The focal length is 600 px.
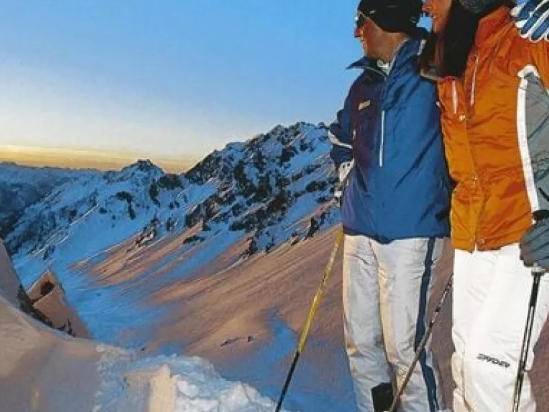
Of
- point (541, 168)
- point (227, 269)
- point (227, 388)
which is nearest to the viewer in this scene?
point (541, 168)

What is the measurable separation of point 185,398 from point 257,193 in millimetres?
52793

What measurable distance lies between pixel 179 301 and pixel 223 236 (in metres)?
15.4

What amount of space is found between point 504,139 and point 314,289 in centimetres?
1994

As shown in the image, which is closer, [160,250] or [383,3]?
[383,3]

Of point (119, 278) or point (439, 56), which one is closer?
point (439, 56)

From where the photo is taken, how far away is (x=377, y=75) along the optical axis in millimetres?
4083

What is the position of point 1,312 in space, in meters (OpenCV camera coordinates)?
(-2.59, 1.02, 5.46)

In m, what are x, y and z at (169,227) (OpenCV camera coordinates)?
(-12.29, 2.50, 68.82)

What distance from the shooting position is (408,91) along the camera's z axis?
3.81 m

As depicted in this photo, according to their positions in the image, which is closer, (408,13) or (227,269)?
(408,13)

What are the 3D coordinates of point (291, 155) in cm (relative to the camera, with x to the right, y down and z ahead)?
(185, -582, 7005)

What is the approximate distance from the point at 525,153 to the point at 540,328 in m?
0.76

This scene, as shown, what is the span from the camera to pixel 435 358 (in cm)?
404

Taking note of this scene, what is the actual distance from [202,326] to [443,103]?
75.2 ft

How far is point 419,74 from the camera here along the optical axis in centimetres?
353

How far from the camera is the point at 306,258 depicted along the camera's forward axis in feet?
90.7

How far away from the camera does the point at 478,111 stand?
2.91 metres

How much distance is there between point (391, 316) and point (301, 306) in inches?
705

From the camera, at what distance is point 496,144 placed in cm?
286

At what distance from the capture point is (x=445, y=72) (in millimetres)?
3045

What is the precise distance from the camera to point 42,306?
25.2 ft

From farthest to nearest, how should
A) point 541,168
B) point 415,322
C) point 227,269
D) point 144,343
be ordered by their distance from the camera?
point 227,269, point 144,343, point 415,322, point 541,168
